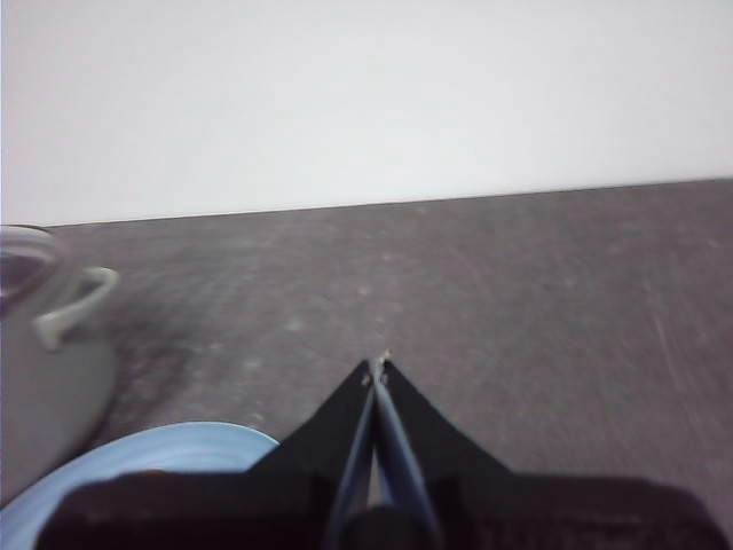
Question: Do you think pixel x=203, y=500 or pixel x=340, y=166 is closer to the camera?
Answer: pixel x=203, y=500

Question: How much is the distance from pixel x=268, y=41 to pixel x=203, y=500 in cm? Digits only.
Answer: 73.5

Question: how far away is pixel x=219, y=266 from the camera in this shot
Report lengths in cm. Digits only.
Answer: 64.7

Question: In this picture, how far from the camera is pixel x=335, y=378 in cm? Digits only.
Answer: 42.4

